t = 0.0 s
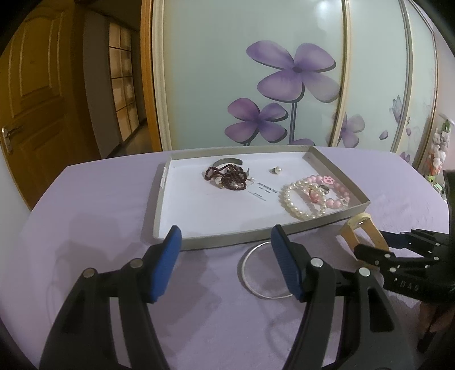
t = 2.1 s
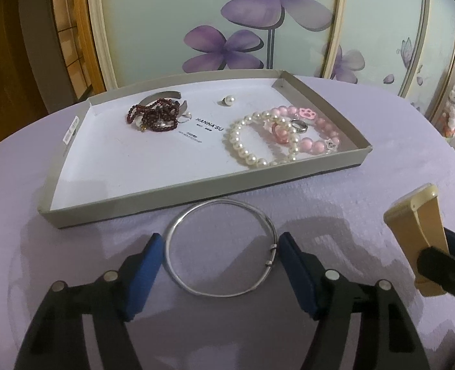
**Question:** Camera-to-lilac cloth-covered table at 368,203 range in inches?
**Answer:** ~5.8 inches

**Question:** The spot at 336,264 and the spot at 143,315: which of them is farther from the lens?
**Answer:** the spot at 336,264

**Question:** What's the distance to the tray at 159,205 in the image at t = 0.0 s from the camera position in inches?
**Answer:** ~8.2 inches

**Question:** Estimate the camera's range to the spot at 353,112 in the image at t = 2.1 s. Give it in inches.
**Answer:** ~10.1 inches

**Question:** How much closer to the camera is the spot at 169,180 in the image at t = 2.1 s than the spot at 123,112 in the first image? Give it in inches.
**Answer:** 81.4 inches

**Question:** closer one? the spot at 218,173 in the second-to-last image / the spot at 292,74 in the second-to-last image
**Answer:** the spot at 218,173 in the second-to-last image

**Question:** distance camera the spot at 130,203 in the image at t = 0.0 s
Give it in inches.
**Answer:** ~9.3 inches

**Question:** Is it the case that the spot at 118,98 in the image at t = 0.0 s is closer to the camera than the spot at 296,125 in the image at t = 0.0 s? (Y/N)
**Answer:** N

